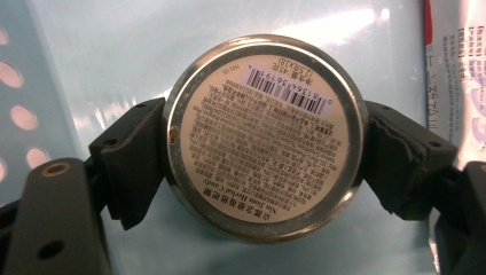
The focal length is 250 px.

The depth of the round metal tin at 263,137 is 7.2 cm.
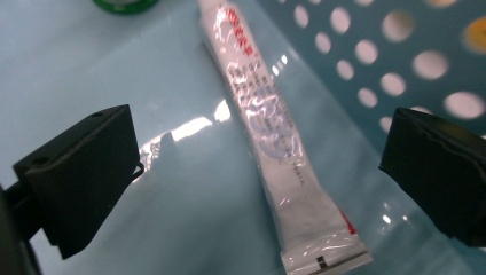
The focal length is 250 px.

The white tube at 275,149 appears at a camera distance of 10.0 cm.
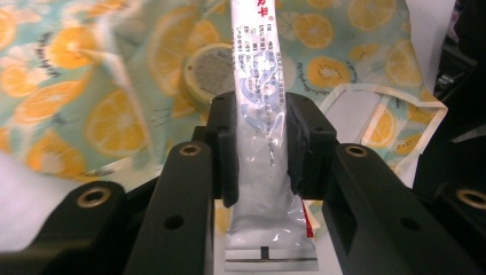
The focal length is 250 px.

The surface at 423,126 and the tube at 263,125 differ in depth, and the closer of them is the tube at 263,125.
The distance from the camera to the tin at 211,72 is 21.5 cm.
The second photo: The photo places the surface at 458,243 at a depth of 11.1 cm.
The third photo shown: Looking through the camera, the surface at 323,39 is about 27.6 cm away.
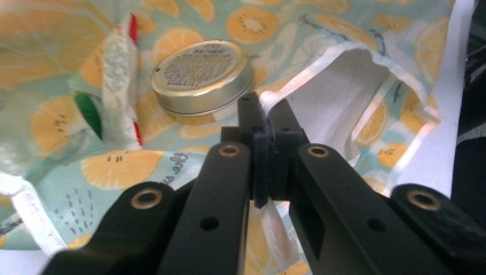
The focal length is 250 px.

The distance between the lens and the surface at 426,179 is 20.5 cm.
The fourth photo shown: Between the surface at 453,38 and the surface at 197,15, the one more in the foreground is the surface at 197,15.
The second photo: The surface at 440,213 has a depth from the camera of 6.5 cm.
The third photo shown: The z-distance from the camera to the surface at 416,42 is 30.6 cm.
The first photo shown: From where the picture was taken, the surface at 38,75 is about 9.4 cm away.
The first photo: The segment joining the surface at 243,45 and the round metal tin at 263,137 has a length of 2.7 cm.
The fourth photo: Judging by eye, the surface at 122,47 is 19.6 cm from the camera.
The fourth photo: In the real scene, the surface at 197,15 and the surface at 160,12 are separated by 3.3 cm, point to point.
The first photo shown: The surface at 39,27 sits 10.0 cm from the camera.
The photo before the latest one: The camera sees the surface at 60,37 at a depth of 22.4 cm.
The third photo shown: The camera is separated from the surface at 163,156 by 20.7 cm.
